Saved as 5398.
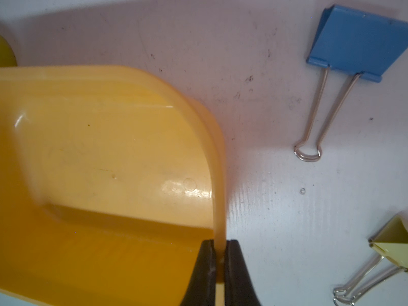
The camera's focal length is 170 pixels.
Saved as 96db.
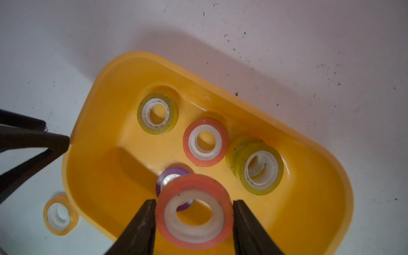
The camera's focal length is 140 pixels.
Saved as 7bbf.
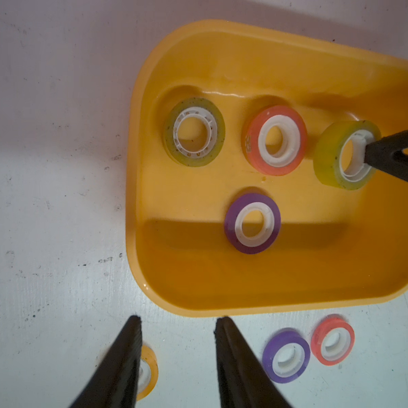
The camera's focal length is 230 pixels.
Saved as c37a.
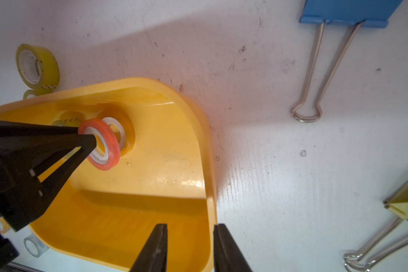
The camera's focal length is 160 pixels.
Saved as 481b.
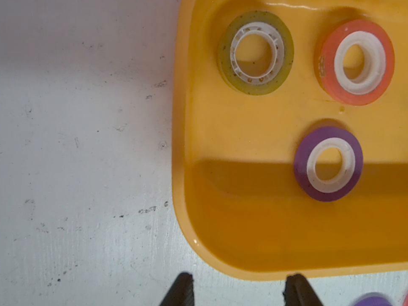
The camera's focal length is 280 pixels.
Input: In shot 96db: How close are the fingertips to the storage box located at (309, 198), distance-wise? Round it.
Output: The storage box located at (309, 198) is 5 in away.
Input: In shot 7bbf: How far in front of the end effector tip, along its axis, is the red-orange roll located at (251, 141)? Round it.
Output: 5 in.
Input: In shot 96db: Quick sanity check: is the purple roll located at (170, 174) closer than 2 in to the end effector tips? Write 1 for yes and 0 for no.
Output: 0
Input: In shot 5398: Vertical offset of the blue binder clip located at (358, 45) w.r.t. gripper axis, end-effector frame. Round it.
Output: It's 4 in up.
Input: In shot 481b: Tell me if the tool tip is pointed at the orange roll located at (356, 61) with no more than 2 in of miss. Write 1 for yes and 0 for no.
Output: 0
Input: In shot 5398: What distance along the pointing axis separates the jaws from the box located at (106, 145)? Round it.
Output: Something like 3 in.
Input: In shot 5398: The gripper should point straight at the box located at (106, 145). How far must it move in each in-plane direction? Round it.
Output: I'd say 5 in left and 1 in up.
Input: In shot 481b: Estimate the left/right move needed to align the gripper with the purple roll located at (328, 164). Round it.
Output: Maybe 3 in right.
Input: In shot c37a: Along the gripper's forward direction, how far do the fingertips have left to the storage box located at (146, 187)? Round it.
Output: Roughly 4 in.
